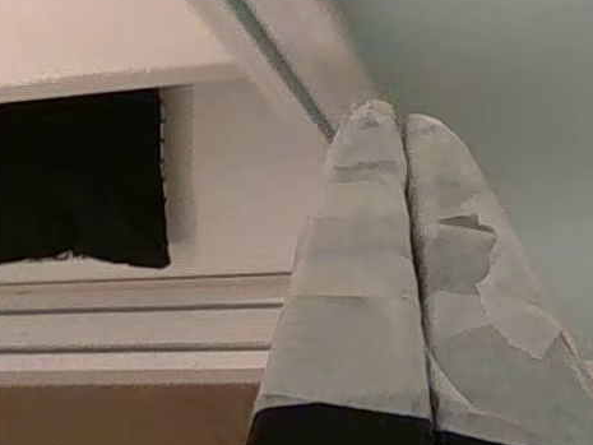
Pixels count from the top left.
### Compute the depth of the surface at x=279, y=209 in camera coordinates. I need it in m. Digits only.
0.838

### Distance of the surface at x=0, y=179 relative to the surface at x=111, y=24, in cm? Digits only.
48.3

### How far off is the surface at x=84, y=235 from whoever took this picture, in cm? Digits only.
79.7

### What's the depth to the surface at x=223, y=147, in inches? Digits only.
34.2

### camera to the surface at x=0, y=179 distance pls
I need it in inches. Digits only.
32.5

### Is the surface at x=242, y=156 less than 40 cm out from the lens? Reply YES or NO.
NO.

